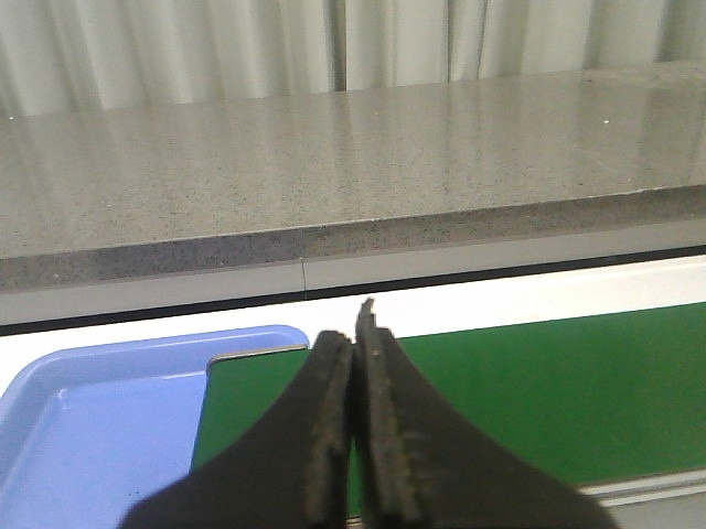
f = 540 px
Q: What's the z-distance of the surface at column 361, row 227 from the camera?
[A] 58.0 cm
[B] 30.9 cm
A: [A] 58.0 cm
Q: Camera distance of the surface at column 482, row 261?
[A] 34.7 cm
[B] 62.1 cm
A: [B] 62.1 cm
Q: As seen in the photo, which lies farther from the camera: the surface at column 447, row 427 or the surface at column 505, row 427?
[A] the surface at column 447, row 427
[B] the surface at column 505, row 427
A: [B] the surface at column 505, row 427
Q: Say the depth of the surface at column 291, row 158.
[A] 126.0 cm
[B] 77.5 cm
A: [B] 77.5 cm
